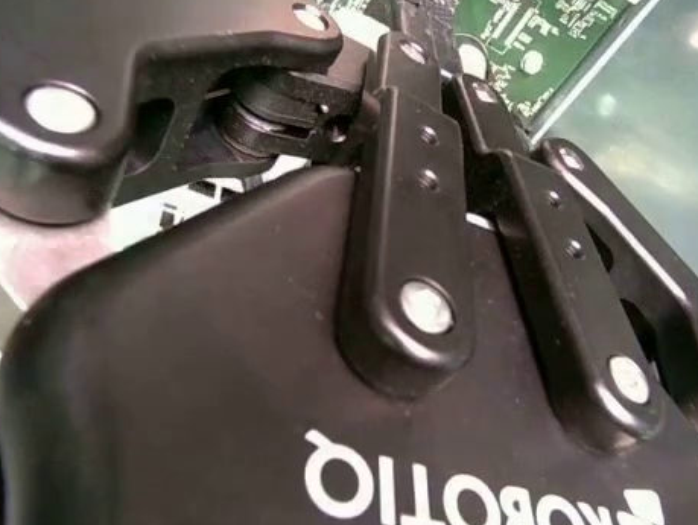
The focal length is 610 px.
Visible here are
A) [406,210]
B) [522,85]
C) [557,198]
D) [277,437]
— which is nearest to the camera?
[277,437]

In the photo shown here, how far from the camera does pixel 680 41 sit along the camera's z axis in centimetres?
17.6

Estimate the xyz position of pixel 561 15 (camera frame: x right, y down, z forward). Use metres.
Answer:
(0.073, -0.084, 0.200)

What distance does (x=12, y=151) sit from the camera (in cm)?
6.8

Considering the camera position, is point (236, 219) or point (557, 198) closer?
point (236, 219)

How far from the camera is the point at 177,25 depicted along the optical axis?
0.094 meters

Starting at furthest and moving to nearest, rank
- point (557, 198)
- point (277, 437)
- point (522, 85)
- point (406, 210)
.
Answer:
point (522, 85), point (557, 198), point (406, 210), point (277, 437)

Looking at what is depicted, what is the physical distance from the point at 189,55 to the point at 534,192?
0.059 meters

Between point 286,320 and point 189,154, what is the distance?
5.6cm

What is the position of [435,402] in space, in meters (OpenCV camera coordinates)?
(0.010, 0.016, 0.070)

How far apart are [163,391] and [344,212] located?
0.126ft

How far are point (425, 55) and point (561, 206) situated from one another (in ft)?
0.170

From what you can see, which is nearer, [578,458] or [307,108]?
[578,458]

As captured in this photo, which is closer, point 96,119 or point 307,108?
point 96,119

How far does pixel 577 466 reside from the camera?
0.237 feet

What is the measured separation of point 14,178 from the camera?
7.0 centimetres

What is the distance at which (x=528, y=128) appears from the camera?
9.08 inches

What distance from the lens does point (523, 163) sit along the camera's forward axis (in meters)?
0.106

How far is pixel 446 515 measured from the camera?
61mm

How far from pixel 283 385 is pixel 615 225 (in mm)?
78

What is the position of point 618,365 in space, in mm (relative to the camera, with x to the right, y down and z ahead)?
(35, 13, 76)

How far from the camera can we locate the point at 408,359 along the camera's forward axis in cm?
6.5

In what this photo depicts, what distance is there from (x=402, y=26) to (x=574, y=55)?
0.323 feet
